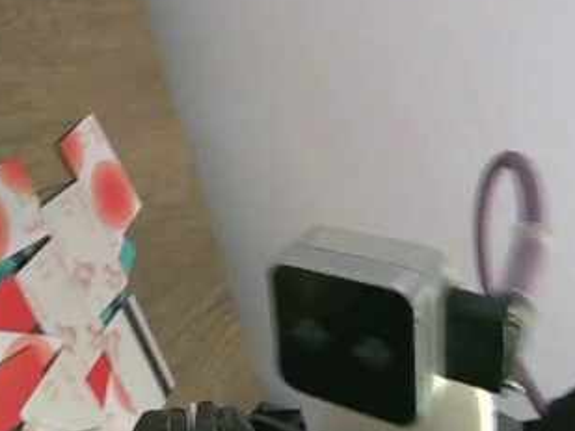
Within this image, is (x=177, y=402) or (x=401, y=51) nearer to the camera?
(x=177, y=402)

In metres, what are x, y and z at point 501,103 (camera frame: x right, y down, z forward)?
(0.172, -0.092, 0.618)

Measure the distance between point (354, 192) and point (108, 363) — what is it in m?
0.285

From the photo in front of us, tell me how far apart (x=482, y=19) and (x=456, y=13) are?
0.068 feet

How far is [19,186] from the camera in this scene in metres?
0.448

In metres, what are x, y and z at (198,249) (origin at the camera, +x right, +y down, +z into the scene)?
(-0.079, 0.030, 0.637)

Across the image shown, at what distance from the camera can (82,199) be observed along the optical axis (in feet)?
1.648

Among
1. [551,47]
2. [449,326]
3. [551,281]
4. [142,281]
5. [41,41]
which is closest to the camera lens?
[449,326]

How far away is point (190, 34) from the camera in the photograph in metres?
0.687

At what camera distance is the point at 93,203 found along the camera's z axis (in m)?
0.513

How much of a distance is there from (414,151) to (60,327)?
1.131ft

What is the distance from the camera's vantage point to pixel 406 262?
181mm

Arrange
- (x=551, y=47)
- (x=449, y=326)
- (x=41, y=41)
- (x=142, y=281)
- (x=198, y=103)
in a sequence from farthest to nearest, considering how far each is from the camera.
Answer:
(x=198, y=103) → (x=551, y=47) → (x=142, y=281) → (x=41, y=41) → (x=449, y=326)

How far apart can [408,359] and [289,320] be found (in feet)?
0.106

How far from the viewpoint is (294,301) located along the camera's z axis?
0.188 meters

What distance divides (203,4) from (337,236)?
0.529m

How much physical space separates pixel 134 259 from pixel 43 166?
11.0cm

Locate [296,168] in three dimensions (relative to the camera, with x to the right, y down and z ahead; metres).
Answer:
(0.007, -0.045, 0.688)

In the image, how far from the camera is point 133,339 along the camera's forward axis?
1.722 feet

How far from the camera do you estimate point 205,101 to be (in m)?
0.700

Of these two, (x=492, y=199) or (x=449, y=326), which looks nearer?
(x=449, y=326)

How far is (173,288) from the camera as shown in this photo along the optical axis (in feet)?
1.936

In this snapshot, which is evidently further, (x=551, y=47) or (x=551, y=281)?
(x=551, y=281)
